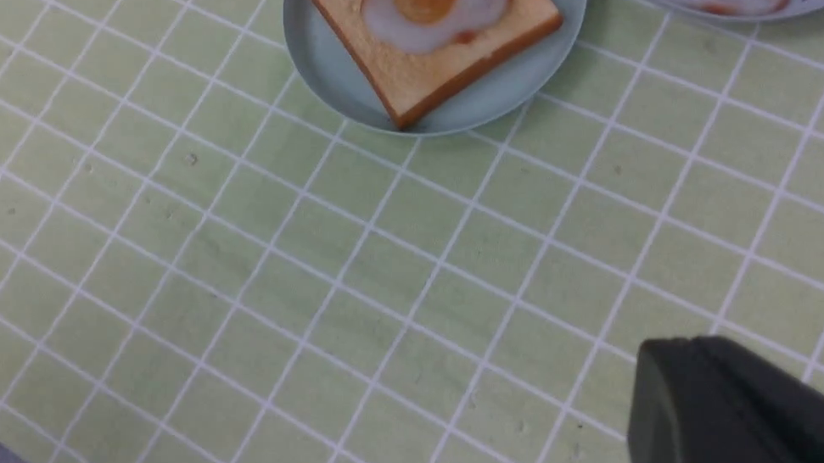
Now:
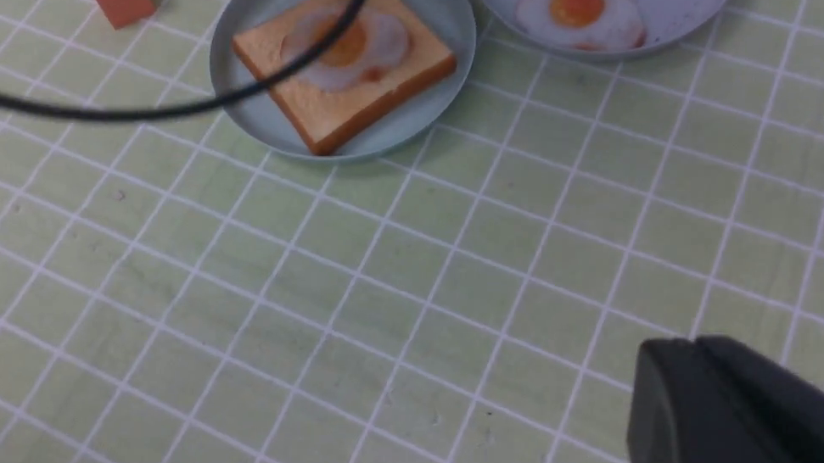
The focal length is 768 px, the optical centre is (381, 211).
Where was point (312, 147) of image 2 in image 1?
[395, 118]
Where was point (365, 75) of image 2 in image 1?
[455, 37]
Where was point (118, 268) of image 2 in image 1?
[192, 239]
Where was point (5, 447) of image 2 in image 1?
[86, 420]
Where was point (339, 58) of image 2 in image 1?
[426, 15]
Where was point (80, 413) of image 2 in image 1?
[158, 391]
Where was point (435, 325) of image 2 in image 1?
[524, 325]
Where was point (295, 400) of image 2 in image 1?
[374, 394]
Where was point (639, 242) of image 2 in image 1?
[762, 245]
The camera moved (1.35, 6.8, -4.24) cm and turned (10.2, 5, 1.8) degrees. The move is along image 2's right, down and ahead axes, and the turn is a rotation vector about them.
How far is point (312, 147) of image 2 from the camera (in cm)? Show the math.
In image 1: (395, 118)
Lens distortion: small
With the camera's turn undone = (395, 118) rotated by (-10.2, -5, -1.8) degrees = (327, 256)
Parallax in y = 256 − 147 = 109 px
Pixels from centre = 256 − 211 = 45 px
Depth = (focal length × move down − pixels from centre × move ahead) ÷ parallax = (768 × 6.8 − 45 × (-4.24)) ÷ 109 = (5222.4 − (-190.8)) ÷ 109 = 5413.2 ÷ 109 = 49.7 cm
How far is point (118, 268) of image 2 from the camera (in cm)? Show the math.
In image 1: (192, 239)
Lens distortion: small
With the camera's turn undone = (192, 239) rotated by (-10.2, -5, -1.8) degrees = (117, 388)
Parallax in y = 388 − 268 = 120 px
Pixels from centre = 388 − 211 = 177 px
Depth = (focal length × move down − pixels from centre × move ahead) ÷ parallax = (768 × 6.8 − 177 × (-4.24)) ÷ 120 = (5222.4 − (-750.48)) ÷ 120 = 5972.88 ÷ 120 = 49.8 cm
